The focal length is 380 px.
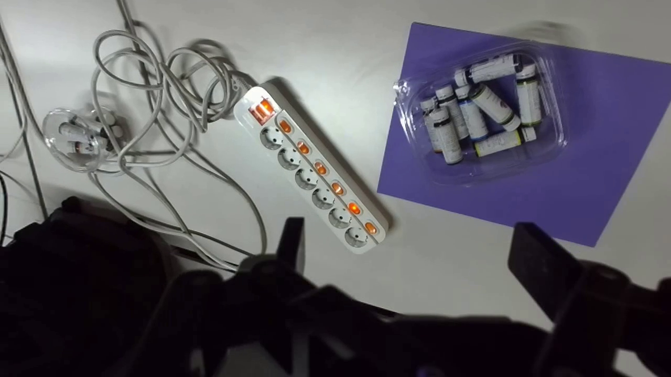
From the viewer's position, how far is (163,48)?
0.627 metres

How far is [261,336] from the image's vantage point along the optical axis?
0.116 metres

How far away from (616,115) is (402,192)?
29.8cm

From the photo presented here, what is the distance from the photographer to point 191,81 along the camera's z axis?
25.22 inches

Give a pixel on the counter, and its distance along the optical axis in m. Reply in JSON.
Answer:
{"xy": [325, 46], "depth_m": 0.555}

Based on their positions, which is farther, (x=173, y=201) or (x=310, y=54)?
(x=173, y=201)

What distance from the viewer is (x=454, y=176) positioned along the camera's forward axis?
0.580 metres

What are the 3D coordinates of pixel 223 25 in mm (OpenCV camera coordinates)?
(-173, -251, 583)

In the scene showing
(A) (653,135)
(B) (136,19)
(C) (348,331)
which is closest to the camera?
(C) (348,331)

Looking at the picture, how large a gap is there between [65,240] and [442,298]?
0.745 meters

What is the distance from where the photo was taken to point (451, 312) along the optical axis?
2.278 feet

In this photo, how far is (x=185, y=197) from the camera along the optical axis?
75.1cm

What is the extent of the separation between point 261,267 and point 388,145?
49.5 centimetres

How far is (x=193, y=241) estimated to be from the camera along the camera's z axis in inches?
30.90

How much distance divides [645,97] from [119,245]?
2.964 feet

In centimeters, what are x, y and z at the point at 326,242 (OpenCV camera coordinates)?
(-2.0, 9.6, 70.3)

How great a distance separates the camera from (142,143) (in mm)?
723
